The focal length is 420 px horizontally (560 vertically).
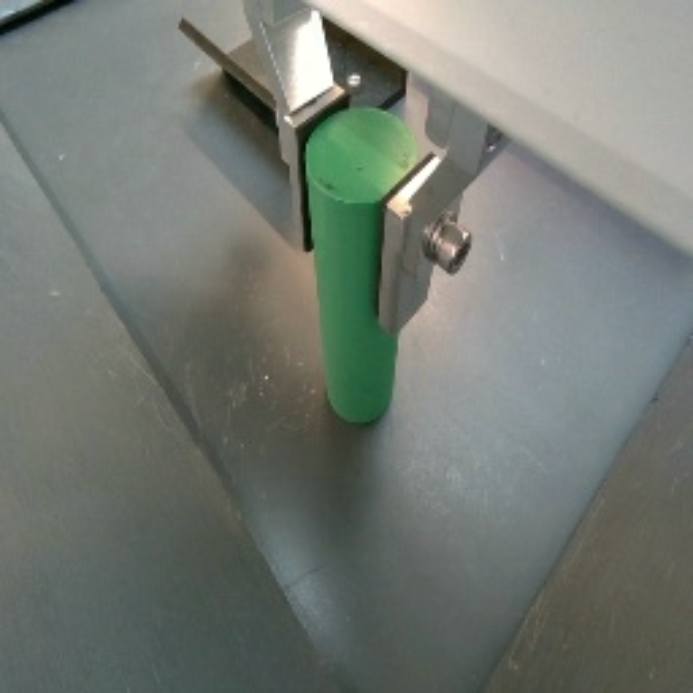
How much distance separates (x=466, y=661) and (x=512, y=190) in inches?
7.81

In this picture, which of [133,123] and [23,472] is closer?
[23,472]

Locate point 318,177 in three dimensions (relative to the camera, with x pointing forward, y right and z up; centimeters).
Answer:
(12.0, -0.6, 3.6)

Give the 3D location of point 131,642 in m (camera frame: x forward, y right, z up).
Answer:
(0.115, -0.057, -0.061)

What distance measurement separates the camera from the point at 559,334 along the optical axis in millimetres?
211

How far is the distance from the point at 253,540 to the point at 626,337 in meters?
0.193

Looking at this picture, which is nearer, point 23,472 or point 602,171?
point 602,171

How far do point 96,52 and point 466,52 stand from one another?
0.377m

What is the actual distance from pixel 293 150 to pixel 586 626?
149 mm

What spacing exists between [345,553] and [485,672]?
2.35 inches

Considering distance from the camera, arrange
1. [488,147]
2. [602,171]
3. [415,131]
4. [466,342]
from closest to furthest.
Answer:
1. [602,171]
2. [488,147]
3. [466,342]
4. [415,131]

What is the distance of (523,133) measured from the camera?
71mm

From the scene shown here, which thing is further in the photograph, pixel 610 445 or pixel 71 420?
pixel 610 445

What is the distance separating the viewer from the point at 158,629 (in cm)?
12.1

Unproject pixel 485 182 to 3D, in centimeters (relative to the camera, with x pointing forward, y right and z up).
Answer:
(26.0, 9.1, 7.6)

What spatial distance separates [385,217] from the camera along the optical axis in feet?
0.379

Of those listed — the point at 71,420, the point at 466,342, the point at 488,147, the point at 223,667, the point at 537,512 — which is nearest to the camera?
the point at 488,147

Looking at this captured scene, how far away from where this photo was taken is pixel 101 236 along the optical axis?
25.2 cm

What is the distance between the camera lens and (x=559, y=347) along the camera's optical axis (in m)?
0.208

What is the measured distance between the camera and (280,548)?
0.172 metres

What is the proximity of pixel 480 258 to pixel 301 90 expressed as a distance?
140 mm

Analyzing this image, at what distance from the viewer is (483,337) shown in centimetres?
21.2

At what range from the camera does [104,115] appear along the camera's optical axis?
12.03 inches
